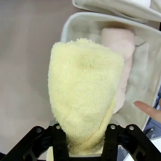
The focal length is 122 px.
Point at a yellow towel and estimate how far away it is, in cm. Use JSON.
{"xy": [84, 94], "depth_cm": 10.0}
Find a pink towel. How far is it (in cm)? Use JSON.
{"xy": [121, 45], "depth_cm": 23.0}
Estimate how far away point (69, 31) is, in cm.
18.6
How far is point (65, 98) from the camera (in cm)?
10.3
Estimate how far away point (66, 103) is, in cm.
10.4
